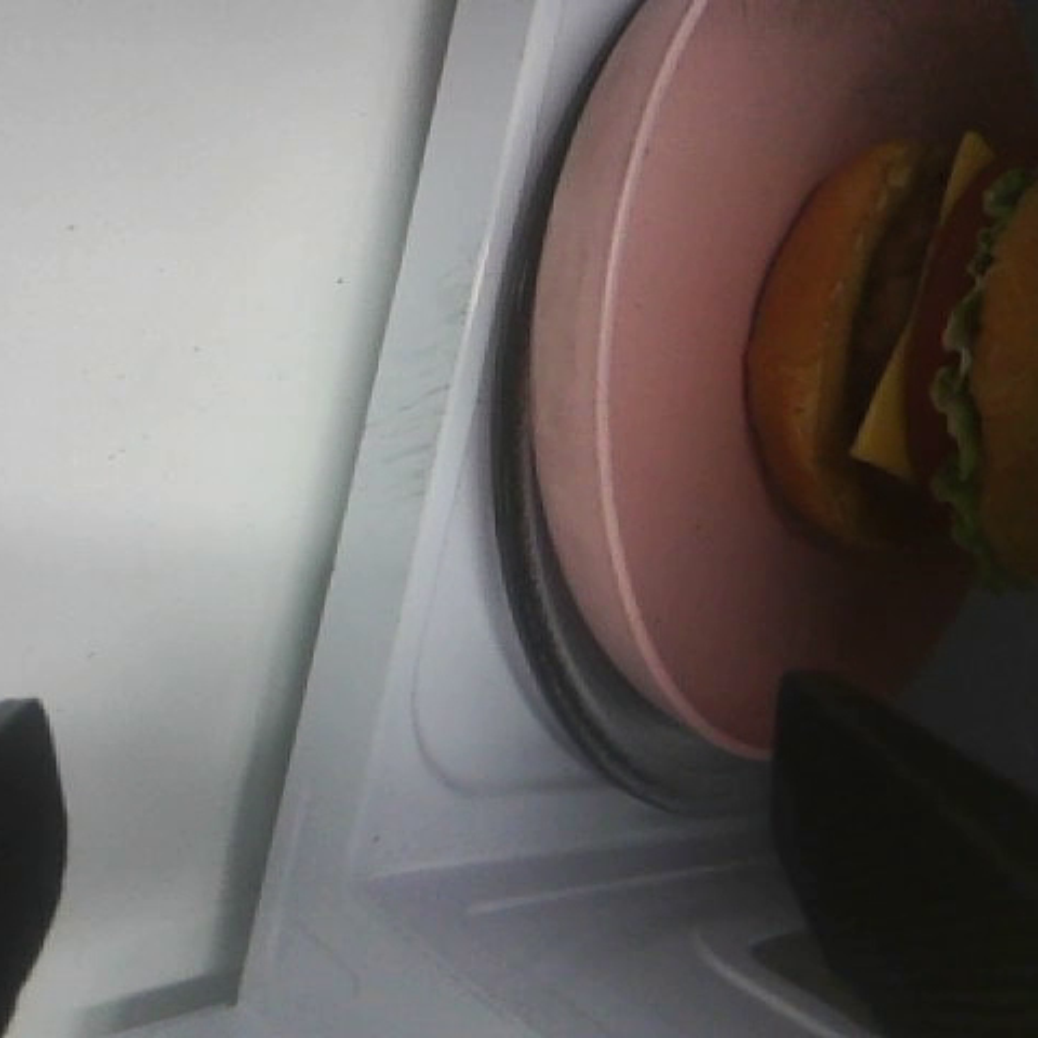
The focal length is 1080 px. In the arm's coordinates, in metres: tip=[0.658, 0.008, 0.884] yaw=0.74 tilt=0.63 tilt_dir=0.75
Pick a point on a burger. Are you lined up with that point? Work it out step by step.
Burger: pixel (917, 362)
Going straight down, the gripper lands at: (5, 448)
Gap right in the image ≈ 0.164 m
Gap up in the image ≈ 0.014 m
Image right, in the arm's axes = (cos(yaw), sin(yaw)) = (cos(0.74), sin(0.74)) = (0.738, 0.674)
Image up, in the arm's axes = (-sin(yaw), cos(yaw)) = (-0.674, 0.738)
Move = gap right × image right + gap up × image up = 0.164 × (0.738, 0.674) + 0.014 × (-0.674, 0.738) = (0.112, 0.121) m
New position = tip + move = (0.658, 0.008) + (0.112, 0.121) = (0.770, 0.129) m
Distance to move = √(0.112² + 0.121²) = 0.165 m
Lined up (within 0.02 m)? 0.165 ≥ 0.02, so no
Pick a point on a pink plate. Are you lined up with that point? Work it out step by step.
Pink plate: pixel (727, 102)
Going straight down, the gripper lands at: (5, 448)
Gap right in the image ≈ 0.158 m
Gap up in the image ≈ 0.065 m
Image right, in the arm's axes = (cos(yaw), sin(yaw)) = (cos(0.74), sin(0.74)) = (0.738, 0.674)
Image up, in the arm's axes = (-sin(yaw), cos(yaw)) = (-0.674, 0.738)
Move = gap right × image right + gap up × image up = 0.158 × (0.738, 0.674) + 0.065 × (-0.674, 0.738) = (0.073, 0.154) m
New position = tip + move = (0.658, 0.008) + (0.073, 0.154) = (0.731, 0.162) m
Distance to move = √(0.073² + 0.154²) = 0.170 m
Lined up (within 0.02 m)? 0.170 ≥ 0.02, so no
